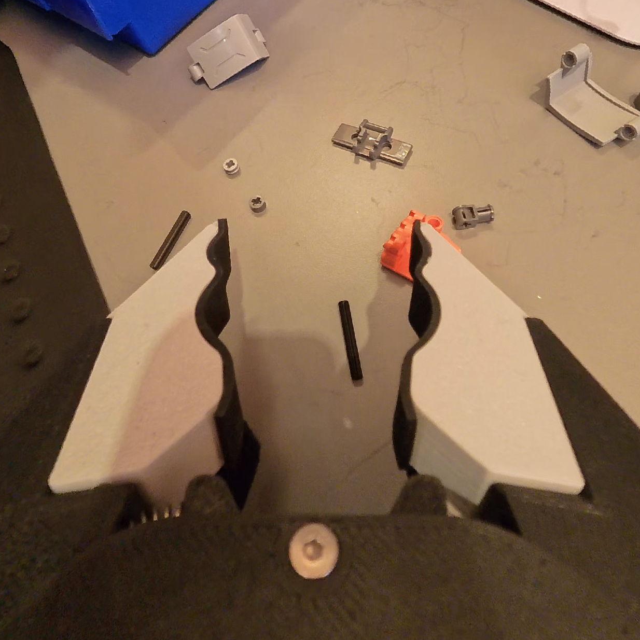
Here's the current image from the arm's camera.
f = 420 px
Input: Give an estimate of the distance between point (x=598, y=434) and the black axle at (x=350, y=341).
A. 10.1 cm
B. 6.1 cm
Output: A. 10.1 cm
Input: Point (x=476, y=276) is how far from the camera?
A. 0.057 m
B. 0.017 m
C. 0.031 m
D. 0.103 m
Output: D. 0.103 m
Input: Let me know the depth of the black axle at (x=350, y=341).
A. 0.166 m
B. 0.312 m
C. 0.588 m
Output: A. 0.166 m
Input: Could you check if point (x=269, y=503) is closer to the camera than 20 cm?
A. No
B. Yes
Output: B. Yes
